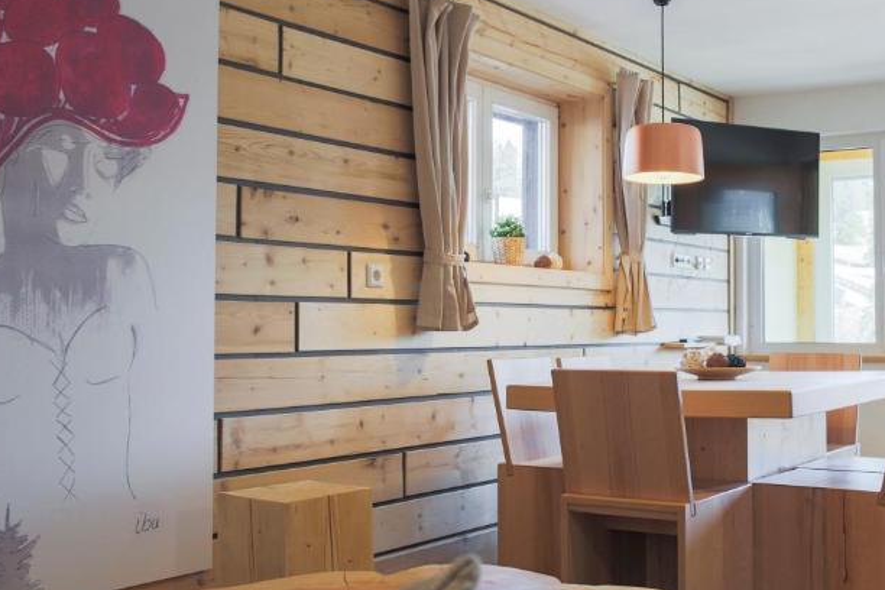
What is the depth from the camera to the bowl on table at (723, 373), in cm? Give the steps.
Edge pixels: (680, 370), (758, 369)
True span across the line of sight ≈ 27.1 cm
Apparent span = √((758 - 680)² + (370 - 369)²) = 78 px
Focal length ≈ 1080 px
Depth = focal length × true span / apparent span = 1080 × 27.1 / 78 = 375.2 cm
